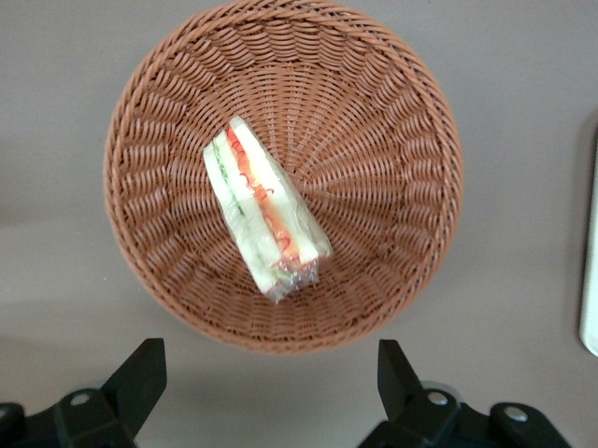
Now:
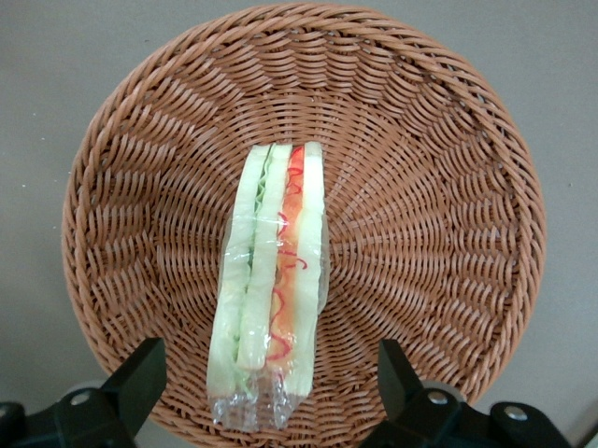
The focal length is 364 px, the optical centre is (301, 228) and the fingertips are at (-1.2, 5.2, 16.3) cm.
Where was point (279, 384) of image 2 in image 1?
[298, 262]
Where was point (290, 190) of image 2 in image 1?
[238, 157]
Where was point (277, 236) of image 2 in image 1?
[248, 187]
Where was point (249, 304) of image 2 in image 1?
[254, 232]
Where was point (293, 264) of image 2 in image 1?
[265, 195]
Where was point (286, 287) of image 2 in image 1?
[268, 209]
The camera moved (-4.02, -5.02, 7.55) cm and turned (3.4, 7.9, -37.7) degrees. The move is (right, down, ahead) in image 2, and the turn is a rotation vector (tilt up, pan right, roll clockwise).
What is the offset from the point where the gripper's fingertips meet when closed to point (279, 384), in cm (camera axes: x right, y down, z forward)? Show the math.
In image 1: (298, 262)
Lens distortion: small
Corrected for the turn = (298, 262) rotated by (-3.4, -7.9, 37.7) degrees = (223, 258)
Parallax in y = 258 - 384 = -126 px
Pixels from centre = 258 - 228 = 30 px
Depth = (focal length × move down - pixels from centre × move ahead) / parallax = (364 × (-5.02) - 30 × 7.55) / (-126) = (-1827.28 - 226.5) / (-126) = -2053.78 / (-126) = 16.3 cm
Right of the camera = (x - centre x) × depth / focal length = (279 - 301) × 16.3 / 364 = -1.0 cm
Down from the camera = (y - centre y) × depth / focal length = (384 - 228) × 16.3 / 364 = 7.0 cm
From the fingertips = (right, down, depth) - fingertips = (-1.0, 7.0, 16.3) - (-1.2, 5.2, 16.3) = (0.2, 1.8, 0.0) cm
Would the fingertips close on that exact spot? maybe
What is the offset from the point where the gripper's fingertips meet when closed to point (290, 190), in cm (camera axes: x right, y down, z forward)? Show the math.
In image 1: (238, 157)
Lens distortion: small
Corrected for the turn = (238, 157) rotated by (-3.4, -7.9, 37.7) degrees = (241, 136)
Parallax in y = 136 - 190 = -54 px
Pixels from centre = 136 - 228 = -92 px
Depth = (focal length × move down - pixels from centre × move ahead) / parallax = (364 × (-5.02) - (-92) × 7.55) / (-54) = (-1827.28 - (-694.6)) / (-54) = -1132.68 / (-54) = 21.0 cm
Right of the camera = (x - centre x) × depth / focal length = (290 - 301) × 21.0 / 364 = -0.6 cm
Down from the camera = (y - centre y) × depth / focal length = (190 - 228) × 21.0 / 364 = -2.2 cm
From the fingertips = (right, down, depth) - fingertips = (-0.6, -2.2, 21.0) - (-1.2, 5.2, 16.3) = (0.6, -7.4, 4.7) cm
Would the fingertips close on that exact spot? no
